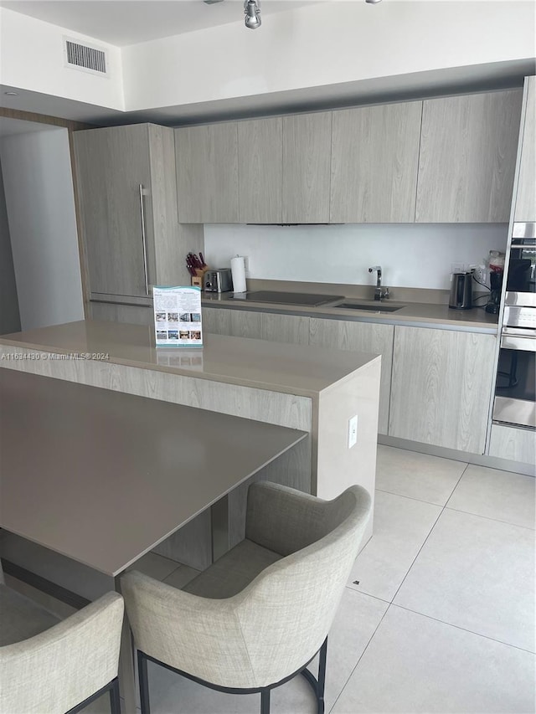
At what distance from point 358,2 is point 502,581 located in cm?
310

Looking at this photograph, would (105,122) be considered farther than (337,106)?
Yes

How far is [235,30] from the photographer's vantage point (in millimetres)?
3404

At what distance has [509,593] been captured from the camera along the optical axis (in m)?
2.15

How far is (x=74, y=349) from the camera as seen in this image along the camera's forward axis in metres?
2.41

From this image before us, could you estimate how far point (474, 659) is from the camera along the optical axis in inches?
71.9

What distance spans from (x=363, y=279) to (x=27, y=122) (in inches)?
116

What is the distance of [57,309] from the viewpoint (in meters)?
4.95

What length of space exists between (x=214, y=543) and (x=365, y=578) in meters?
0.66

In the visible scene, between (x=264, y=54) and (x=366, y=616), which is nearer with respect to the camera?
(x=366, y=616)

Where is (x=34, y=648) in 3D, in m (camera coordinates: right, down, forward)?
(-0.45, 0.57, 1.02)

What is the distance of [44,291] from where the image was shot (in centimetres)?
500

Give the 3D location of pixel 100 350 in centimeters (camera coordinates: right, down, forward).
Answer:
(-76, -3, 238)

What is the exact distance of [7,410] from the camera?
2053mm

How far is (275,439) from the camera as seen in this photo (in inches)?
70.9

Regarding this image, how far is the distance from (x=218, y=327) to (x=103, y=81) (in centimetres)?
197

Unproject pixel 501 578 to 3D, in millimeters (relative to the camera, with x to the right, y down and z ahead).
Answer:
(994, 946, 2238)

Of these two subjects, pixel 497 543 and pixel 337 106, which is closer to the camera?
pixel 497 543

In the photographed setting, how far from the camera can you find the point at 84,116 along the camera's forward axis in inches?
167

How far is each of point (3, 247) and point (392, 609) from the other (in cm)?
531

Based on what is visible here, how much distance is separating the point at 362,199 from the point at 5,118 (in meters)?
2.76

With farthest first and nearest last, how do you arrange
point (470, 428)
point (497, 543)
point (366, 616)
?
1. point (470, 428)
2. point (497, 543)
3. point (366, 616)

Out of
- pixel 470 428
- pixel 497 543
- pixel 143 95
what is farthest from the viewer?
pixel 143 95
